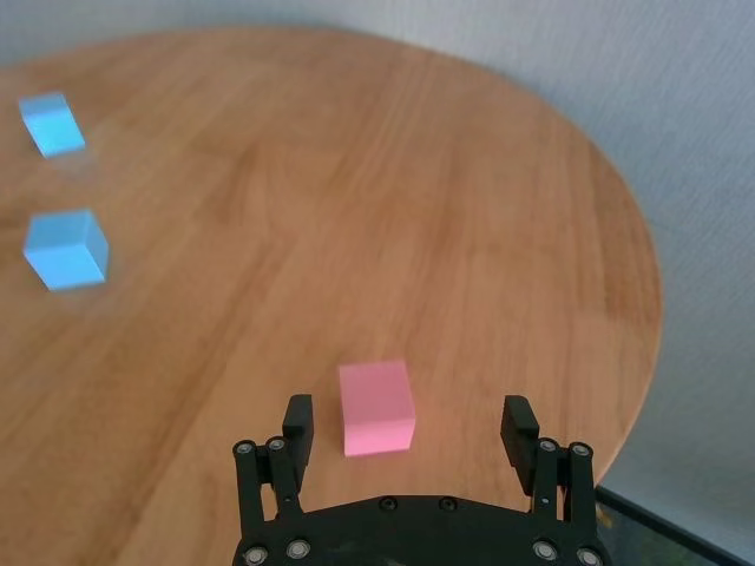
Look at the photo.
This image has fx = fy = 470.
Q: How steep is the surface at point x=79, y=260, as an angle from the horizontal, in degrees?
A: 90
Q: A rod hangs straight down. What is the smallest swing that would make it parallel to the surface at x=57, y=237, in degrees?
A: 89
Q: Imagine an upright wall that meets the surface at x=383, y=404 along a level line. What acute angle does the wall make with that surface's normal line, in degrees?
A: 1
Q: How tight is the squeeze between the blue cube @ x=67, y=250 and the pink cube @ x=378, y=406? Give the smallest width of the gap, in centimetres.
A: 16
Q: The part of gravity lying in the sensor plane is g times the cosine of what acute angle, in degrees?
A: 48
